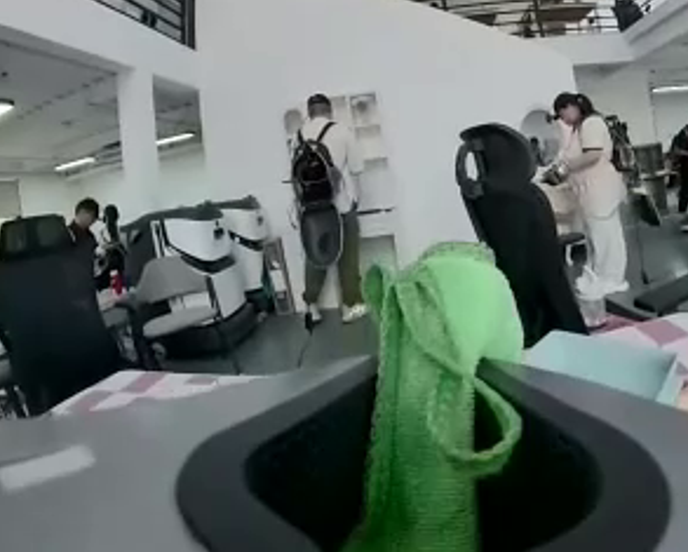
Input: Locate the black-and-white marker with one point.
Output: Not visible
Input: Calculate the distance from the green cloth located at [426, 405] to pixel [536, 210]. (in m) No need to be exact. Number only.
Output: 0.7
